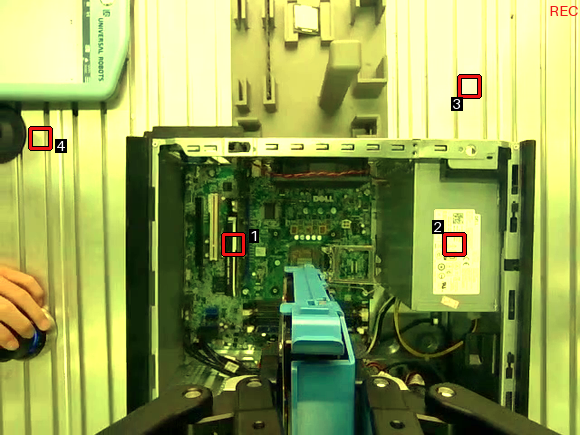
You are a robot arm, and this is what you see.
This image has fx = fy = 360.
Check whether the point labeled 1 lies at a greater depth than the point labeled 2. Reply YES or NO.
YES
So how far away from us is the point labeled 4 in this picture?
49.2 centimetres
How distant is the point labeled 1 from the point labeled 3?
38.2 centimetres
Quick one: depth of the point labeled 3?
48.4 centimetres
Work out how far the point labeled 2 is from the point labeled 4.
53.7 centimetres
